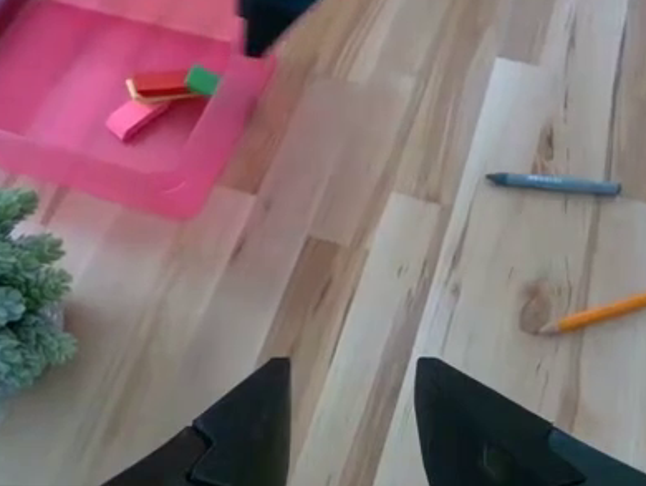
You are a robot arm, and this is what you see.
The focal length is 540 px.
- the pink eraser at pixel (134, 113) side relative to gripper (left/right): left
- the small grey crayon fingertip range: 31 cm
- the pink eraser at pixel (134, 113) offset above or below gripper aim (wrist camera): up by 4 cm
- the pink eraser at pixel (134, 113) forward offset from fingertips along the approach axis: 33 cm
